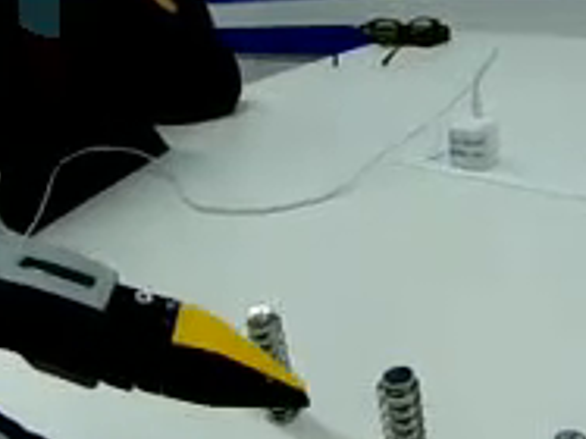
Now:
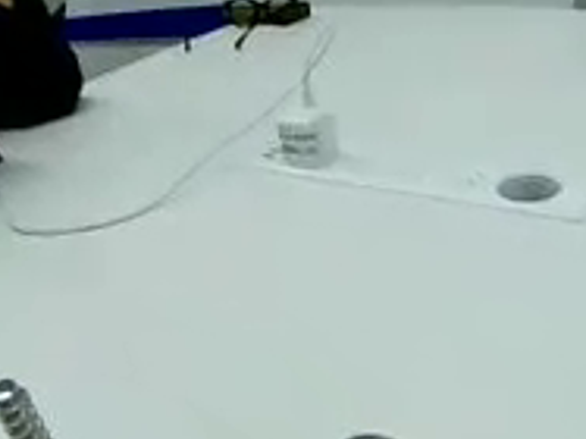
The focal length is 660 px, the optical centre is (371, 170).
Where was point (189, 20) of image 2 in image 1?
[322, 37]
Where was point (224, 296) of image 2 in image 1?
[412, 267]
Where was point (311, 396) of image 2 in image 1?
[500, 343]
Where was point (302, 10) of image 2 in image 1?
[442, 34]
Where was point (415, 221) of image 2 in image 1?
[572, 216]
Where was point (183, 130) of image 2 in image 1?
[347, 133]
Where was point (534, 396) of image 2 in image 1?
out of view
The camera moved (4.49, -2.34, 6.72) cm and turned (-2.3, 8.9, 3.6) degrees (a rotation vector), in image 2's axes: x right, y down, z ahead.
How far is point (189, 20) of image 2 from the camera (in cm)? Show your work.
Same point in image 1: (322, 37)
Lens distortion: too large to triangulate
Estimated depth ~ 310.5 cm
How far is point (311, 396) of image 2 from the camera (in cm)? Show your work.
Same point in image 1: (500, 343)
Lens distortion: too large to triangulate
Estimated depth ~ 26.9 cm
